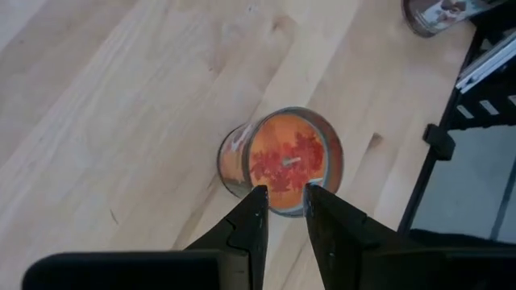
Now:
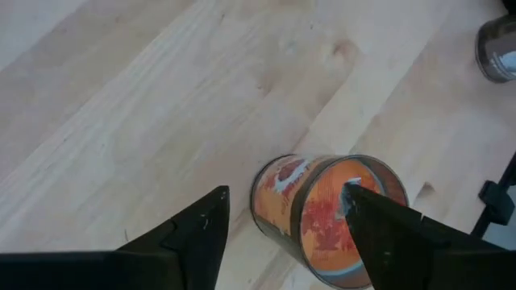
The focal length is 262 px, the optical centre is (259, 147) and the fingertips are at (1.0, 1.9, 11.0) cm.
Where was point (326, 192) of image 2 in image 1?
[273, 144]
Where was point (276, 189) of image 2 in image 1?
[232, 150]
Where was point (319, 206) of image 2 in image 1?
[267, 156]
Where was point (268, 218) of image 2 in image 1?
[230, 177]
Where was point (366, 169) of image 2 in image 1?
[302, 120]
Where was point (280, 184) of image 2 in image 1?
[234, 145]
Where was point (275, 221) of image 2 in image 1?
[234, 176]
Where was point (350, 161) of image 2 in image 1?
[288, 115]
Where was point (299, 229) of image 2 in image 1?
[249, 174]
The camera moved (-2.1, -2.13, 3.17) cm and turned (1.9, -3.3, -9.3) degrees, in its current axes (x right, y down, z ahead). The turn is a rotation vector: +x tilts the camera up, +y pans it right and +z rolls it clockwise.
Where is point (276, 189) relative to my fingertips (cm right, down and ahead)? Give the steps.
Match in image 1: (232, 150)
Lens distortion: small
With the camera's turn undone = (232, 150) rotated by (-1.9, 3.3, 9.3) degrees = (246, 155)
Disparity in y = 155 - 189 = -34 px
Pixels from centre = 155 - 147 = 8 px
Depth = (focal length * move down - pixels from centre * move ahead) / disparity = (262 * (-2.13) - 8 * 3.17) / (-34) = (-558.06 - 25.36) / (-34) = -583.42 / (-34) = 17.2 cm
Right of the camera = (x - centre x) * depth / focal length = (276 - 259) * 17.2 / 262 = 1.1 cm
Down from the camera = (y - centre y) * depth / focal length = (189 - 147) * 17.2 / 262 = 2.8 cm
Offset = (right, down, depth) - fingertips = (1.1, 2.8, 17.2) - (1.0, 1.9, 11.0) = (0.1, 0.9, 6.2) cm
Between the fingers? no
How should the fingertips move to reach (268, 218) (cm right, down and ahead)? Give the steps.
Match in image 1: (230, 177)
Lens distortion: small
With the camera's turn undone = (230, 177) rotated by (-1.9, 3.3, 9.3) degrees = (240, 182)
Disparity in y = 182 - 218 = -36 px
Pixels from centre = 182 - 147 = 35 px
Depth = (focal length * move down - pixels from centre * move ahead) / disparity = (262 * (-2.13) - 35 * 3.17) / (-36) = (-558.06 - 110.95) / (-36) = -669.01 / (-36) = 18.6 cm
Right of the camera = (x - centre x) * depth / focal length = (268 - 259) * 18.6 / 262 = 0.6 cm
Down from the camera = (y - centre y) * depth / focal length = (218 - 147) * 18.6 / 262 = 5.0 cm
Offset = (right, down, depth) - fingertips = (0.6, 5.0, 18.6) - (1.0, 1.9, 11.0) = (-0.4, 3.1, 7.6) cm
Between the fingers? no
